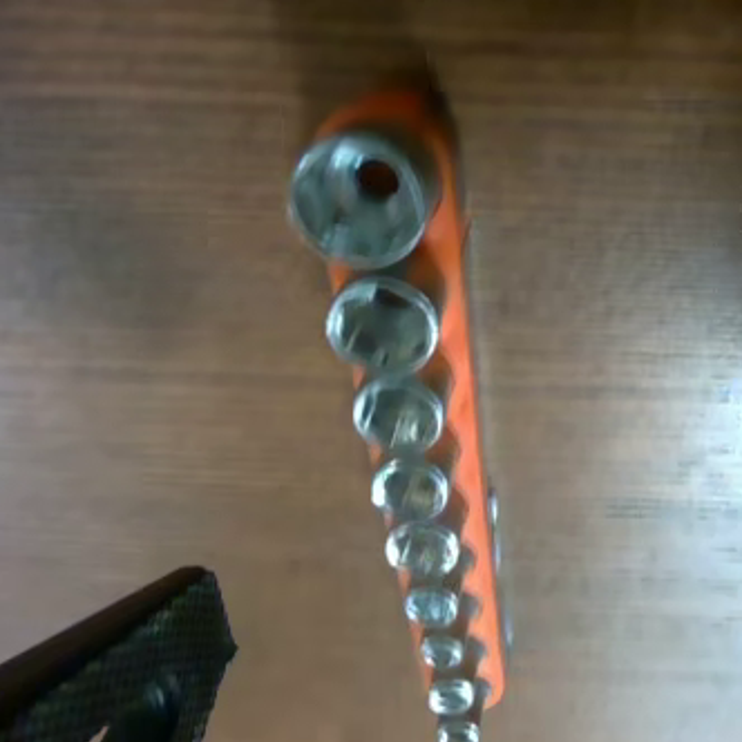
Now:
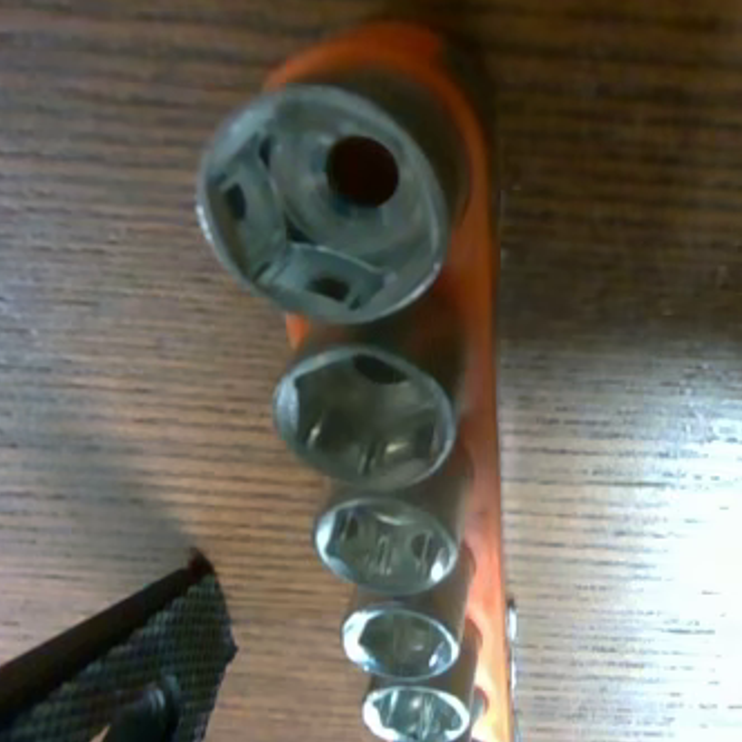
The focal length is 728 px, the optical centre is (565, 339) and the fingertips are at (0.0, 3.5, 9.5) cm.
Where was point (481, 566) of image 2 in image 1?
[464, 449]
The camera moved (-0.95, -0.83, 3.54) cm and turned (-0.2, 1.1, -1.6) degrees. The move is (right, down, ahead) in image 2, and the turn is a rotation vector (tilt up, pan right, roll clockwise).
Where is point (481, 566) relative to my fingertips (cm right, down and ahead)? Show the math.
Same point in image 1: (464, 449)
Lens distortion: small
Corrected for the turn = (464, 449) rotated by (0.2, -1.1, 1.6) degrees = (447, 444)
Disparity in y = 444 − 566 = -122 px
Pixels from centre = 444 − 339 = 105 px
Depth = (focal length × move down − pixels from centre × move ahead) ÷ disparity = (728 × (-0.83) − 105 × 3.54) ÷ (-122) = (-604.24 − 371.7) ÷ (-122) = -975.94 ÷ (-122) = 8.0 cm
Right of the camera = (x − centre x) × depth ÷ focal length = (481 − 565) × 8.0 ÷ 728 = -0.9 cm
Down from the camera = (y − centre y) × depth ÷ focal length = (566 − 339) × 8.0 ÷ 728 = 2.5 cm
Offset = (right, down, depth) − fingertips = (-0.9, 2.5, 8.0) − (0.0, 3.5, 9.5) = (-0.9, -1.0, -1.5) cm
If I closed now, would that point be between the fingertips? maybe
